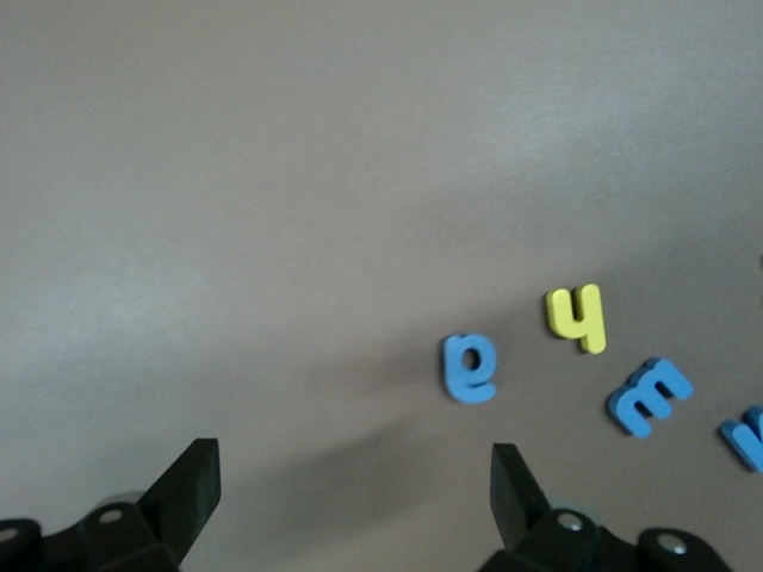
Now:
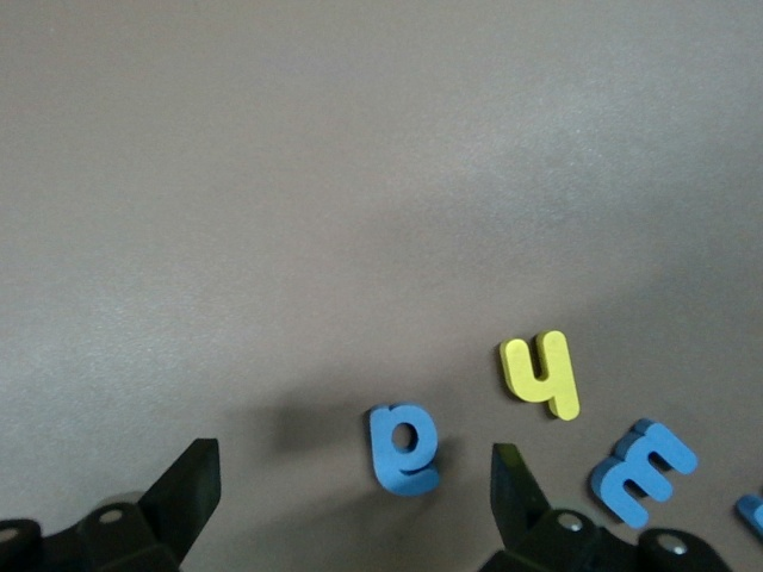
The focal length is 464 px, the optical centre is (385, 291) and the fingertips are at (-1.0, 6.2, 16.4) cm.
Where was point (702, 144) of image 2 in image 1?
[721, 143]
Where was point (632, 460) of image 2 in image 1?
[642, 387]
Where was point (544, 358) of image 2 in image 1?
[581, 304]
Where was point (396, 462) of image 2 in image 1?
[463, 378]
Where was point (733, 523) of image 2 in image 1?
[717, 441]
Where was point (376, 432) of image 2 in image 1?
[449, 355]
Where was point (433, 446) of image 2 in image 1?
[492, 367]
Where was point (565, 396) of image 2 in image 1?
[595, 334]
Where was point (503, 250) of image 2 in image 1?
[553, 221]
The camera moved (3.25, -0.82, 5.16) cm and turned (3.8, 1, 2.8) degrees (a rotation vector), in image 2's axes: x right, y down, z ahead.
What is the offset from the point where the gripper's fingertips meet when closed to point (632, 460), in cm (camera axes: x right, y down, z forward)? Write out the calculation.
Match in image 1: (642, 387)
Lens distortion: small
Without the rotation = (642, 387) rotated by (-3.8, -1, -2.8) degrees = (640, 406)
Disparity in y = 406 − 460 = -54 px
Pixels from centre = 406 − 291 = 115 px
Depth = (focal length × move down − pixels from centre × move ahead) ÷ disparity = (464 × (-0.82) − 115 × 5.16) ÷ (-54) = (-380.48 − 593.4) ÷ (-54) = -973.88 ÷ (-54) = 18.0 cm
Right of the camera ≈ 9.7 cm
Down from the camera ≈ 6.7 cm
Offset = (right, down, depth) − fingertips = (9.7, 6.7, 18.0) − (-1.0, 6.2, 16.4) = (10.7, 0.5, 1.6) cm
Would the fingertips close on that exact spot? no
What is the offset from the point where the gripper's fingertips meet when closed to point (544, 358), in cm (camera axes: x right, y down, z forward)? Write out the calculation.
Match in image 1: (581, 304)
Lens distortion: small
Without the rotation = (581, 304) rotated by (-3.8, -1, -2.8) degrees = (573, 325)
Disparity in y = 325 − 358 = -33 px
Pixels from centre = 325 − 291 = 34 px
Depth = (focal length × move down − pixels from centre × move ahead) ÷ disparity = (464 × (-0.82) − 34 × 5.16) ÷ (-33) = (-380.48 − 175.44) ÷ (-33) = -555.92 ÷ (-33) = 16.8 cm
Right of the camera = (x − centre x) × depth ÷ focal length = (544 − 385) × 16.8 ÷ 464 = 5.8 cm
Down from the camera = (y − centre y) × depth ÷ focal length = (358 − 291) × 16.8 ÷ 464 = 2.4 cm
Offset = (right, down, depth) − fingertips = (5.8, 2.4, 16.8) − (-1.0, 6.2, 16.4) = (6.8, -3.8, 0.4) cm
Would the fingertips close on that exact spot? no
